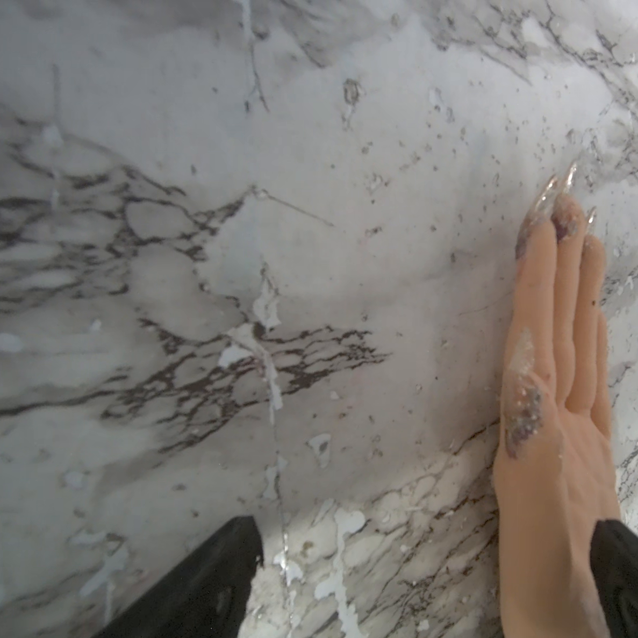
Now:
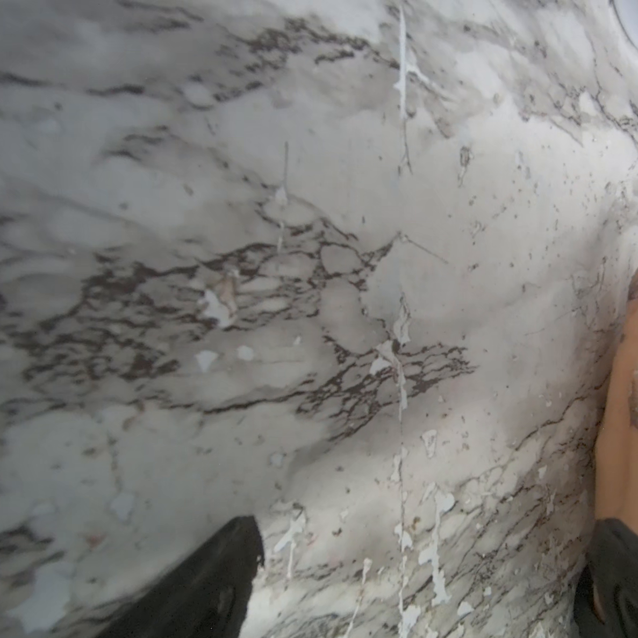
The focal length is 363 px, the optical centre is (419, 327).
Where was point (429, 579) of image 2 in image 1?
[333, 616]
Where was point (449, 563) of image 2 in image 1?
[362, 595]
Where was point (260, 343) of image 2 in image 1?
[33, 329]
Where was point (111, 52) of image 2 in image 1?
out of view
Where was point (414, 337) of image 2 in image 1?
[287, 319]
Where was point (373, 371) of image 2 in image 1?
[224, 362]
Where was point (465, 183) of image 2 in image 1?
[354, 125]
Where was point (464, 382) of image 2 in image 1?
[369, 374]
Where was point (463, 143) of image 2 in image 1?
[347, 74]
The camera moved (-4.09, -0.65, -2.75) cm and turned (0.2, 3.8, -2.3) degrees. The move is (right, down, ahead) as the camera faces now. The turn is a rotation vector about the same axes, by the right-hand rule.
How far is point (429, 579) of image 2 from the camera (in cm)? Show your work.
Match in image 1: (333, 616)
Lens distortion: small, but non-square pixels can throw off triangulation
Estimated depth ≈ 13.7 cm
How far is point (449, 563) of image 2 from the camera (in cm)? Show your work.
Match in image 1: (362, 595)
Lens distortion: small, but non-square pixels can throw off triangulation
Estimated depth ≈ 14.2 cm
